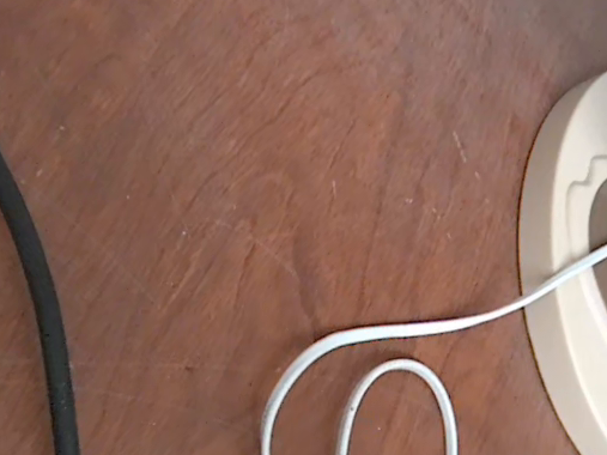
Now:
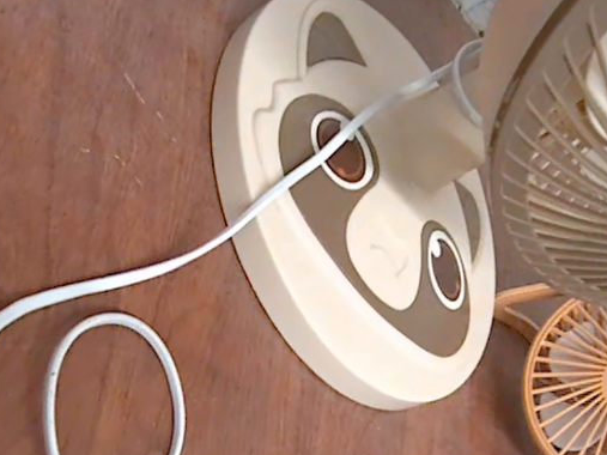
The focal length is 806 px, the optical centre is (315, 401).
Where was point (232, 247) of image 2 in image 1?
[524, 314]
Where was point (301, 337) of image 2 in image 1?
[575, 415]
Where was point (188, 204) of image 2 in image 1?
[489, 265]
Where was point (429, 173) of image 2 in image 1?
out of view
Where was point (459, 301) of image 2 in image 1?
out of view
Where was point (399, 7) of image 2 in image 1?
out of view
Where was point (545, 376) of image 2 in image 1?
out of view
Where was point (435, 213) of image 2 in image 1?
out of view
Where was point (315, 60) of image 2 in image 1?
out of view
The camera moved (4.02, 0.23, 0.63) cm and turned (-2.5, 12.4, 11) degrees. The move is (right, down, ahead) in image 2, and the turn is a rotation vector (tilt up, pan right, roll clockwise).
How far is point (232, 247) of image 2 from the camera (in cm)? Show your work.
In image 1: (524, 314)
Lens distortion: small, but non-square pixels can throw off triangulation
Depth ≈ 36.0 cm
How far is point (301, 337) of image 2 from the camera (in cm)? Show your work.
In image 1: (575, 415)
Lens distortion: small
Without the rotation = (575, 415) rotated by (2.5, -12.4, -11) degrees = (388, 349)
Shift in x = 388 - 301 = 87 px
Pixels from centre = 388 - 315 = 73 px
Depth = (focal length × move right - pixels from centre × move ahead) / shift = (806 × 4.02 - 73 × 0.63) / 87 = (3240.12 - 45.99) / 87 = 3194.13 / 87 = 36.7 cm
